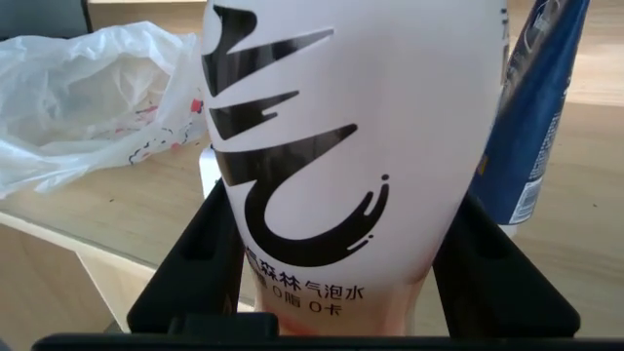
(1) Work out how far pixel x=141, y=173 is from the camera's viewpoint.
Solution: The camera is 383 mm from pixel x=141, y=173.
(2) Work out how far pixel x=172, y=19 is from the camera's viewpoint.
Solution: The camera is 768 mm from pixel x=172, y=19.
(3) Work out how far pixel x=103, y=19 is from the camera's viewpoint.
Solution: The camera is 838 mm from pixel x=103, y=19.
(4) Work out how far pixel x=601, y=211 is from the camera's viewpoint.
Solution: The camera is 296 mm from pixel x=601, y=211.
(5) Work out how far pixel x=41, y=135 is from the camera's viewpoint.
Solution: The camera is 447 mm from pixel x=41, y=135.
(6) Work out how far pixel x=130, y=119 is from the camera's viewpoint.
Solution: The camera is 544 mm from pixel x=130, y=119.
